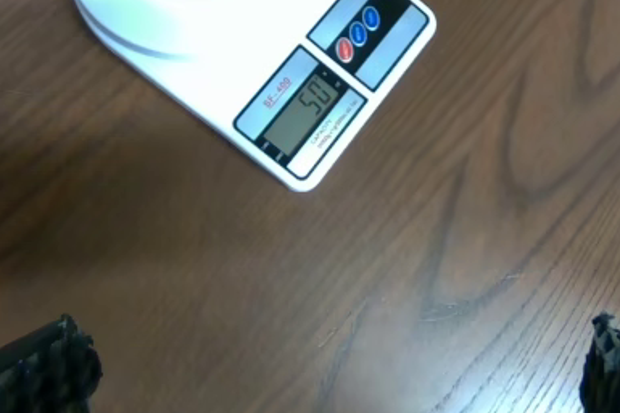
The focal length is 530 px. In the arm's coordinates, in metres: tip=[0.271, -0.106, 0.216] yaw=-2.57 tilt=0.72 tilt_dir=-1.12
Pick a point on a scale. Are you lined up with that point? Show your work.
Scale: pixel (281, 52)
Spot straight below the gripper: (300, 324)
Error right in the image ~ -0.017 m
Error up in the image ~ 0.162 m
Image right, in the arm's axes = (cos(yaw), sin(yaw)) = (cos(-2.57), sin(-2.57)) = (-0.841, -0.541)
Image up, in the arm's axes = (-sin(yaw), cos(yaw)) = (0.541, -0.841)
Move = error right * image right + error up * image up = -0.017 * (-0.841, -0.541) + 0.162 * (0.541, -0.841) = (0.102, -0.127) m
Target = tip + move = (0.271, -0.106) + (0.102, -0.127) = (0.373, -0.233) m
Distance to move = sqrt(0.102**2 + (-0.127)**2) = 0.163 m
Lined up (within 0.02 m)? 0.163 >= 0.02, so no
